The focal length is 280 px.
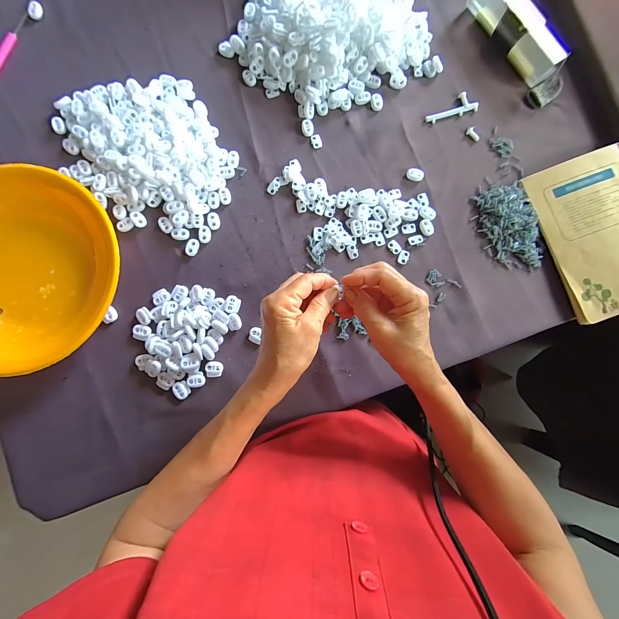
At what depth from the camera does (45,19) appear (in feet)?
1.31

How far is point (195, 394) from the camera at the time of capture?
1.167 ft

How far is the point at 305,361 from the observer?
0.843ft

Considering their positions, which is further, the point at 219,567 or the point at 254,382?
the point at 254,382

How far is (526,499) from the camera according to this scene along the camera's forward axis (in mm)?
264

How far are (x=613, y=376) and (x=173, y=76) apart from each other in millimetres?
817

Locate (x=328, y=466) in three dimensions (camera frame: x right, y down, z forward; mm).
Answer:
(20, 164, 298)

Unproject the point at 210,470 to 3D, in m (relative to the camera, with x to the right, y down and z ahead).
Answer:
(-0.091, 0.148, 0.261)

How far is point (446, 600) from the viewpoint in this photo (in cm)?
18.9

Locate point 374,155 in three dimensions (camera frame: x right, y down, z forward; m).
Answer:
(0.090, -0.211, 0.390)

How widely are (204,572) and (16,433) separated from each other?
34.0 cm

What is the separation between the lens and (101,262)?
0.34 m

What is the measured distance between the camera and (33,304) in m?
0.36

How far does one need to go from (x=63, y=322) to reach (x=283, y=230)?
29.6 centimetres

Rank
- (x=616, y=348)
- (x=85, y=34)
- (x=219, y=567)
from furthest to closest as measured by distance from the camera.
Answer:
(x=616, y=348) → (x=85, y=34) → (x=219, y=567)

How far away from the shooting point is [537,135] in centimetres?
39.8

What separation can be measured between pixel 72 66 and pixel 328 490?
24.60 inches

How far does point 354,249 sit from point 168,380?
11.37 inches

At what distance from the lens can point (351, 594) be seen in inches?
7.09

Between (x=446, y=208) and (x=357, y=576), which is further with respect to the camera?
(x=446, y=208)

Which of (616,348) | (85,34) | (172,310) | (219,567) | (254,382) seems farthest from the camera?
(616,348)

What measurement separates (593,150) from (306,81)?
0.40 m
